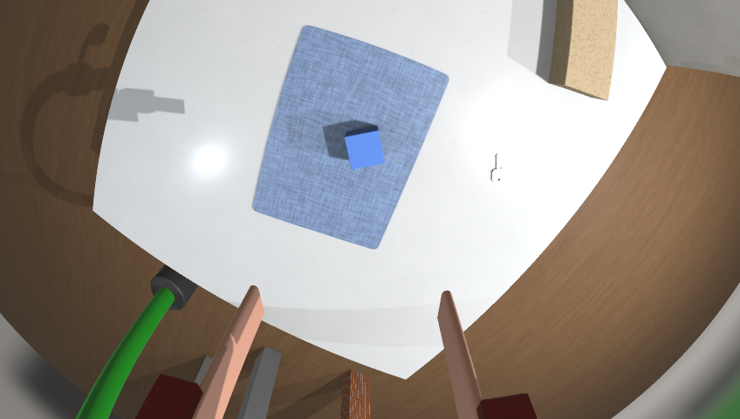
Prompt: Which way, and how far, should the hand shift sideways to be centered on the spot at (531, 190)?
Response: right by 0.269 m

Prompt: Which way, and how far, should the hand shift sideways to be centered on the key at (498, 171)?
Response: right by 0.200 m

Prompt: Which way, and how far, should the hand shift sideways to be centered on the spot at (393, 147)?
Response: right by 0.037 m

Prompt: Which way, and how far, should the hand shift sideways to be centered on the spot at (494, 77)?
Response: right by 0.180 m

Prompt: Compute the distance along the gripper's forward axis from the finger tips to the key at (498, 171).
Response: 0.331 m

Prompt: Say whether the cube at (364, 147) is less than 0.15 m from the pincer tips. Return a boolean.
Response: false

